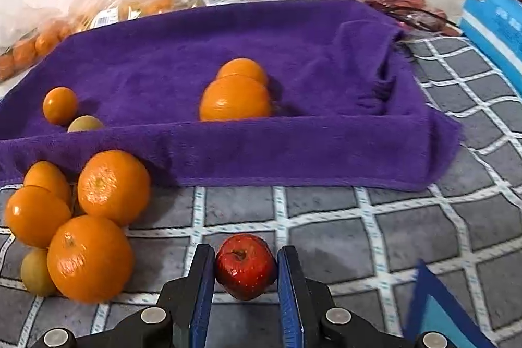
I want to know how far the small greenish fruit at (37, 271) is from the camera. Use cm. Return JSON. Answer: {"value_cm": 12.7}
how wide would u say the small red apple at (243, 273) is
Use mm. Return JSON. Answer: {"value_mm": 22}
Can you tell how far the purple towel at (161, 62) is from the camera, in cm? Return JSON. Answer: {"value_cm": 28.8}
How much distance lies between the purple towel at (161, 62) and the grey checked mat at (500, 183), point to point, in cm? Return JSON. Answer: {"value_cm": 29.2}
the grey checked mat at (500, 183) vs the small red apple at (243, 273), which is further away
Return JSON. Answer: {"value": "grey checked mat"}
